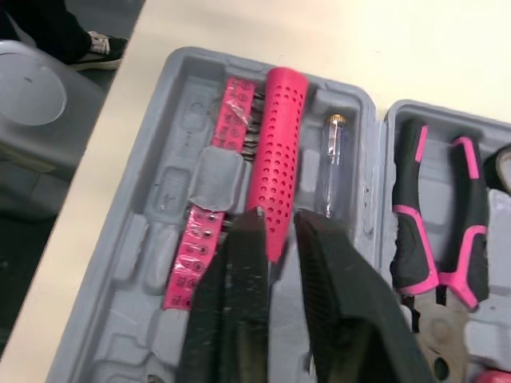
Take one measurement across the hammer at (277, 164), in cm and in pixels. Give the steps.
True size ≈ 2.2 cm
Endpoints: (254, 161), (296, 168)
Size in the image = √((296 − 254)² + (168 − 161)²) = 43 px
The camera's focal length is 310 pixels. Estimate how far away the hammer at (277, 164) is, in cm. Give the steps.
Depth = focal length × true size / size in the image = 310 × 2.2 / 43 = 15.9 cm
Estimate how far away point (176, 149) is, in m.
0.16
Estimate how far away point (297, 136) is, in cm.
16.4
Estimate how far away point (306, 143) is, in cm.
17.3
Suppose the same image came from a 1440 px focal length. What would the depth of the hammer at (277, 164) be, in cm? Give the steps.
Depth = focal length × true size / size in the image = 1440 × 2.2 / 43 = 73.7 cm
